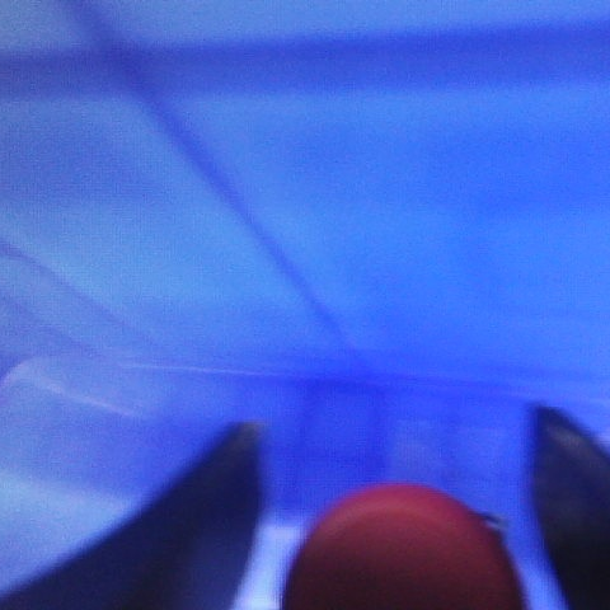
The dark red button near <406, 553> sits 2 centimeters from the gripper's fingertips.
